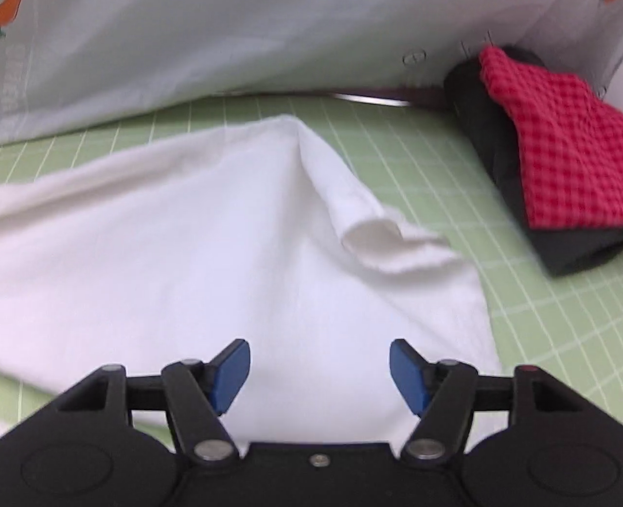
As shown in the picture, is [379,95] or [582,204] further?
[379,95]

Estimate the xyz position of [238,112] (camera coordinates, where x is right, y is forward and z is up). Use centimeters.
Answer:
(-7.9, 36.2, 15.1)

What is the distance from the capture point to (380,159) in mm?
349

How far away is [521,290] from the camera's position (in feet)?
0.89

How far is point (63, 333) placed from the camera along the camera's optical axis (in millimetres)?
174

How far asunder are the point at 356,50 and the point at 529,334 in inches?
12.07

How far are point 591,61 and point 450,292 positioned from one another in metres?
0.45

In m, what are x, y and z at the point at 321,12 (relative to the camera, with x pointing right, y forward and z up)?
(0.007, 0.267, 0.213)

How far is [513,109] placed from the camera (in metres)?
0.28

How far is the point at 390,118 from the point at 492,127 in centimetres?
12.8

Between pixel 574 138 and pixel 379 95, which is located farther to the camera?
pixel 379 95

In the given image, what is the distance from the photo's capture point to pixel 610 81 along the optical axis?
1.130 ft

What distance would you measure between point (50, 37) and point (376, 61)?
337mm

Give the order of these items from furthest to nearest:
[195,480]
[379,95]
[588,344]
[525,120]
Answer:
1. [379,95]
2. [525,120]
3. [588,344]
4. [195,480]

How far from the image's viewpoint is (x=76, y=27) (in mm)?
226

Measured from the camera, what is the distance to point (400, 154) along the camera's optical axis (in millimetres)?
362

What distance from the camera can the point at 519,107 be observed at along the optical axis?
0.28m
